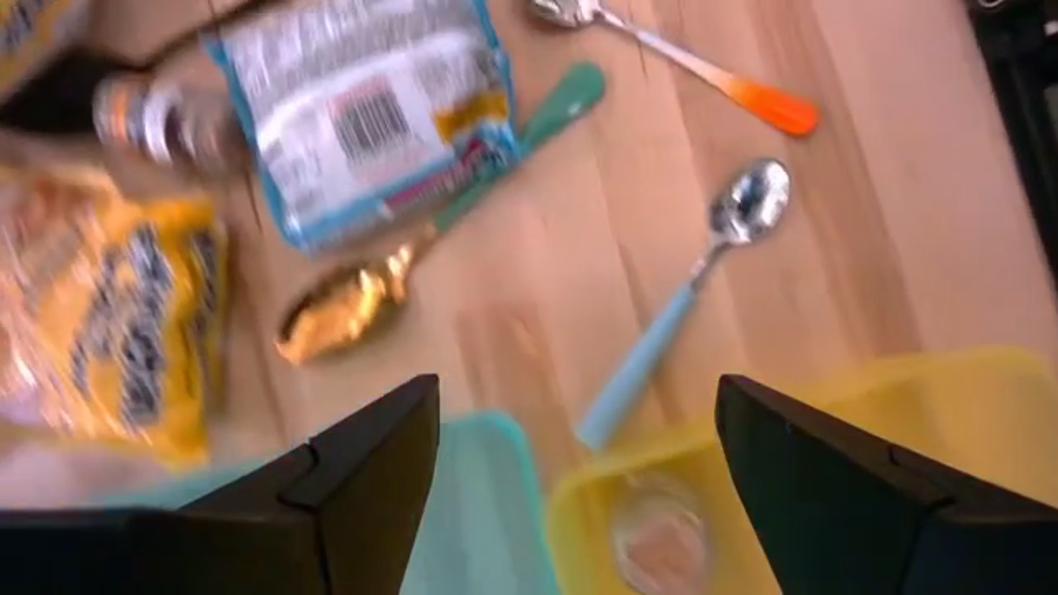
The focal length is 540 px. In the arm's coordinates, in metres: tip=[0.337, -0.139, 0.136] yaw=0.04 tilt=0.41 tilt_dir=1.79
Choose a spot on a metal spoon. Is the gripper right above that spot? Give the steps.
Metal spoon: at (748, 207)
Going straight down, the gripper lands at: (580, 357)
Error right in the picture ≈ 0.079 m
Error up in the picture ≈ 0.071 m
Picture right, in the arm's axes = (cos(yaw), sin(yaw)) = (cos(0.04), sin(0.04)) = (0.999, 0.040)
Picture up, in the arm's axes = (-sin(yaw), cos(yaw)) = (-0.040, 0.999)
Move = error right * picture right + error up * picture up = 0.079 * (0.999, 0.040) + 0.071 * (-0.040, 0.999) = (0.076, 0.074) m
Target = tip + move = (0.337, -0.139) + (0.076, 0.074) = (0.413, -0.065) m
Distance to move = sqrt(0.076^2 + 0.074^2) = 0.106 m
Lined up (within 0.02 m)? 0.106 >= 0.02, so no
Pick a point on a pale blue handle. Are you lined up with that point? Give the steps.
Pale blue handle: at (625, 385)
Going straight down, the gripper lands at: (580, 357)
Error right in the picture ≈ 0.022 m
Error up in the picture ≈ -0.013 m
Picture right, in the arm's axes = (cos(yaw), sin(yaw)) = (cos(0.04), sin(0.04)) = (0.999, 0.040)
Picture up, in the arm's axes = (-sin(yaw), cos(yaw)) = (-0.040, 0.999)
Move = error right * picture right + error up * picture up = 0.022 * (0.999, 0.040) + (-0.013) * (-0.040, 0.999) = (0.022, -0.012) m
Target = tip + move = (0.337, -0.139) + (0.022, -0.012) = (0.359, -0.151) m
Distance to move = sqrt(0.022^2 + (-0.012)^2) = 0.025 m
Lined up (within 0.02 m)? 0.025 >= 0.02, so no
